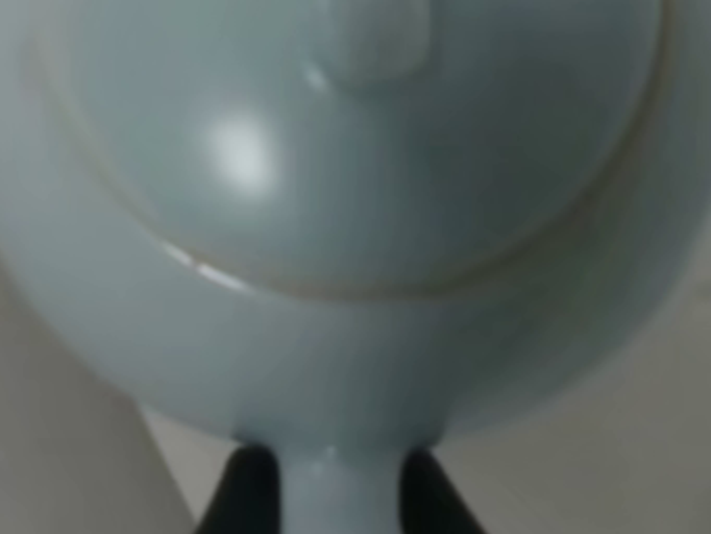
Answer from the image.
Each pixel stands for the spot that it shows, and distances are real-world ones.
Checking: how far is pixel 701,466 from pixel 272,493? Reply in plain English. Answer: Roughly 14 cm.
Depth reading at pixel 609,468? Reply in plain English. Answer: Looks like 24 cm.
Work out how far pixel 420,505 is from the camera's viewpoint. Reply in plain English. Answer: About 11 cm.
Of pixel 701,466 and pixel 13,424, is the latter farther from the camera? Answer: Yep.
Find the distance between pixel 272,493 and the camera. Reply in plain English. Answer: It's about 11 cm away.
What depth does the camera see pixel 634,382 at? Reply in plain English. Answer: Approximately 23 cm.
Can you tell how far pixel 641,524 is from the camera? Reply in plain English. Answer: Pixel 641,524 sits about 24 cm away.
